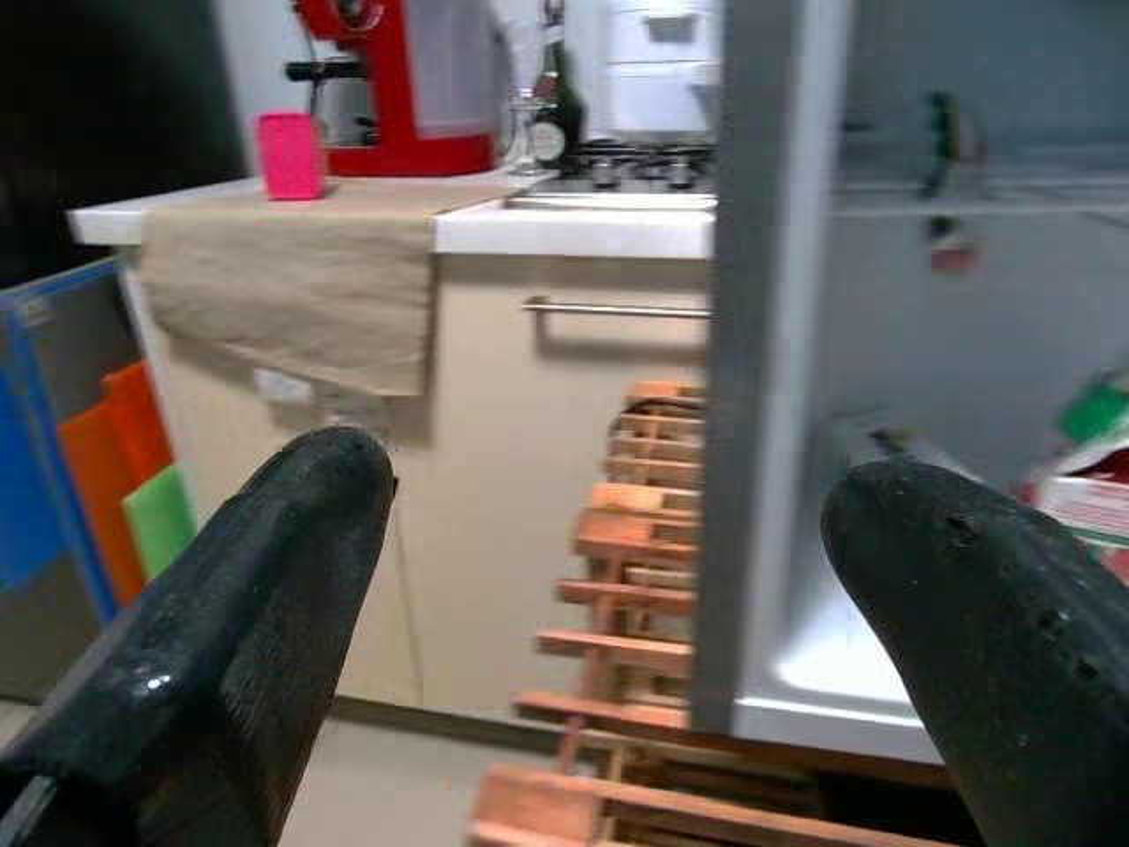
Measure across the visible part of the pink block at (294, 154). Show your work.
Physical span ≈ 7.0 cm
Endpoints: (261, 157), (324, 153)
Span in the image = √((324 − 261)² + (157 − 153)²) = 63 px
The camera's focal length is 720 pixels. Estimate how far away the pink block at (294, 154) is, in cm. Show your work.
Distance = focal length × physical span / span in the image = 720 × 7.0 / 63 = 80.0 cm
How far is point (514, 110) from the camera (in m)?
1.136
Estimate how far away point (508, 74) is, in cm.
112.1
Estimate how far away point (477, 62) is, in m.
1.015
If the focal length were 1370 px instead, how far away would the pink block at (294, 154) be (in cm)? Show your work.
Distance = focal length × physical span / span in the image = 1370 × 7.0 / 63 = 152.2 cm
